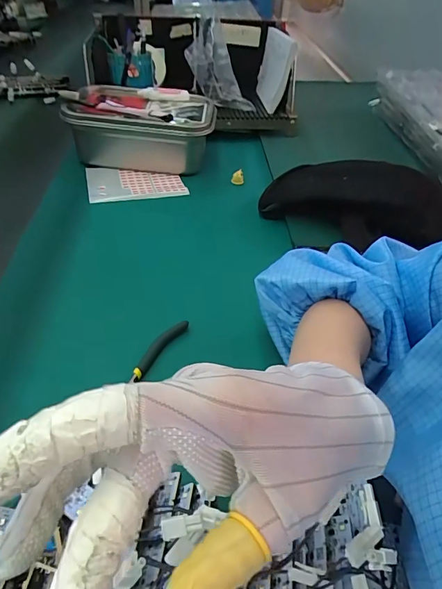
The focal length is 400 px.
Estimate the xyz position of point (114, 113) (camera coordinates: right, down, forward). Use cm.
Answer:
(-17.0, -28.8, 64.0)

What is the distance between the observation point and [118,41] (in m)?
0.802

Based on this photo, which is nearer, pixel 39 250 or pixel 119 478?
pixel 119 478

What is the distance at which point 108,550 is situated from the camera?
0.123m

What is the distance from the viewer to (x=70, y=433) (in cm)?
12.1

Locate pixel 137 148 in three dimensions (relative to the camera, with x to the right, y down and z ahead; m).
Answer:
(-0.137, -0.240, 0.661)

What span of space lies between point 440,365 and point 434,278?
2.70 inches

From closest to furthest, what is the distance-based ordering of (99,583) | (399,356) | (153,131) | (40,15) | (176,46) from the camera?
(99,583) → (399,356) → (153,131) → (176,46) → (40,15)

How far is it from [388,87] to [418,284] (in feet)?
2.597

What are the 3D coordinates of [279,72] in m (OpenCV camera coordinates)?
(0.120, -0.454, 0.821)

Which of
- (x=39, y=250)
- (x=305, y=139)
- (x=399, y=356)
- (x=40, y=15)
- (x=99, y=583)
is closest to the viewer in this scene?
(x=99, y=583)

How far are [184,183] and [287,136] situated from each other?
0.974 ft

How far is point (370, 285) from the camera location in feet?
1.009

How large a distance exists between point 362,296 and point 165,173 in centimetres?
48.4

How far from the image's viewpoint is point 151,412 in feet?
0.420

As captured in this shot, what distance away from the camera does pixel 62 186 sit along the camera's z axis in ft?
2.074

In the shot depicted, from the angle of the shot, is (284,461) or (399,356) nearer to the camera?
(284,461)

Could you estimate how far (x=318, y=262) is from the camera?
0.339 meters

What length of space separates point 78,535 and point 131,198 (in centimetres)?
55.7

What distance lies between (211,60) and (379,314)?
2.233 ft

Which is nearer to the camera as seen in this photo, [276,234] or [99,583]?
[99,583]

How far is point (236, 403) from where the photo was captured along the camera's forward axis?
5.26 inches

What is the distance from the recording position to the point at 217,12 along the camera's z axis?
132.0 cm
